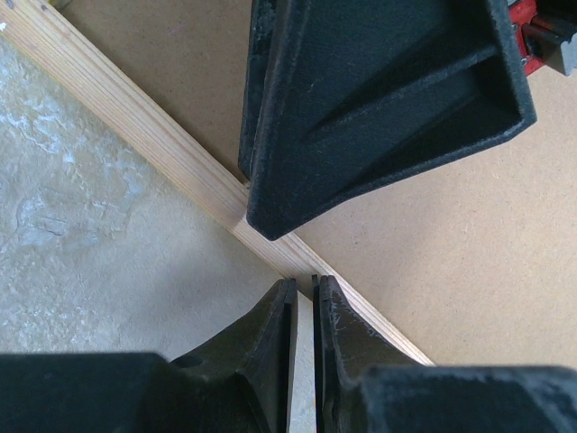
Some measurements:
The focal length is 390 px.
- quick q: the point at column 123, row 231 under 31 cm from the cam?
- Yep.
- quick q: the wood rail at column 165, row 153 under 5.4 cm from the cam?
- Nope.
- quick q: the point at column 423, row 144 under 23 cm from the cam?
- Yep.
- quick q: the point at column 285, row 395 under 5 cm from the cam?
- Nope.
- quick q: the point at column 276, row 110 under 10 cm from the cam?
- Yep.
